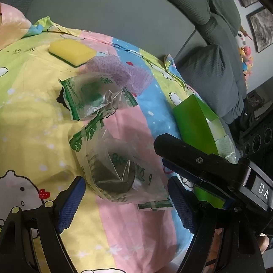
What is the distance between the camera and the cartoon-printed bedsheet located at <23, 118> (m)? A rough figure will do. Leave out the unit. 0.12
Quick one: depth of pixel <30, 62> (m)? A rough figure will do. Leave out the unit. 0.15
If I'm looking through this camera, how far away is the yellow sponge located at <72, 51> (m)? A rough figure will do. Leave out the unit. 0.19
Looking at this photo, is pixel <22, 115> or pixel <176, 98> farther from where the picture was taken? pixel <176, 98>
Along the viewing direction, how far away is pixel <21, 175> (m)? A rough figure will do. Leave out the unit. 0.09
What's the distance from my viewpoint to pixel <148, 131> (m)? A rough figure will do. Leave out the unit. 0.23
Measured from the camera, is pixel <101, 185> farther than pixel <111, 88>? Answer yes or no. no
